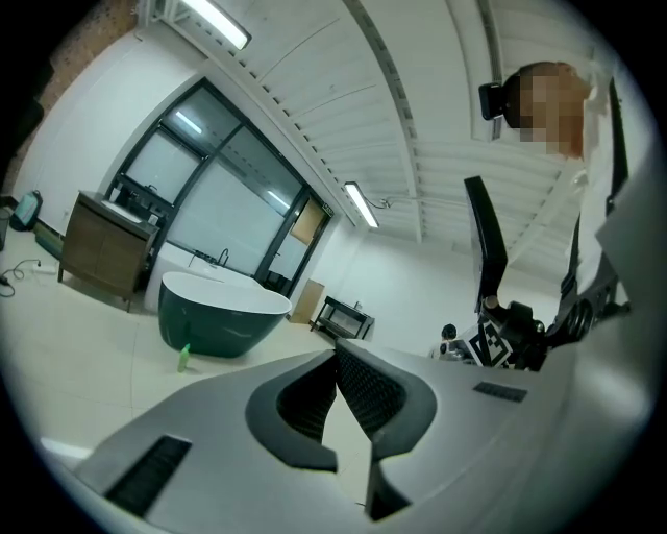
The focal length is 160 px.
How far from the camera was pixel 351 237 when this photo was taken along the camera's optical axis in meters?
3.872

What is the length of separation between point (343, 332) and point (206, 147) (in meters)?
3.730

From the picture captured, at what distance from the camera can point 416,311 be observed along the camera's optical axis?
8.906ft

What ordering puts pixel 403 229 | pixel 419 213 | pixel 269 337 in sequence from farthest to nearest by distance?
pixel 403 229
pixel 419 213
pixel 269 337

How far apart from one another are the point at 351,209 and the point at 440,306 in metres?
2.710

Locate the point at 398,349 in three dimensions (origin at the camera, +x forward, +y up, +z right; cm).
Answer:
(261.7, -158.0, 118.8)

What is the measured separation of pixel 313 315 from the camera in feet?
11.683

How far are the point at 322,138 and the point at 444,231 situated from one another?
8.658 ft

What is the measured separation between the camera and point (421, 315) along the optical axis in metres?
2.640

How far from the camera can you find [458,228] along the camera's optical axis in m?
2.335

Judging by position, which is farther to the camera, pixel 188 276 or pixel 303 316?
pixel 303 316

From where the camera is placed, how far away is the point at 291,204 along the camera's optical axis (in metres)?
2.777

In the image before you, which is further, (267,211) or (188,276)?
(267,211)

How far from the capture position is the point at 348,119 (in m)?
1.500

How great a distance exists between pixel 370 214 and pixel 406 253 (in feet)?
4.189

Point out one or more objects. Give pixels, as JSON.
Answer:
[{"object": "bottle", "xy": [186, 359]}]

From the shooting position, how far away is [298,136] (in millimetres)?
1959

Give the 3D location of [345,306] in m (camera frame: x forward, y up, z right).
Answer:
(2.914, -0.773, 0.202)
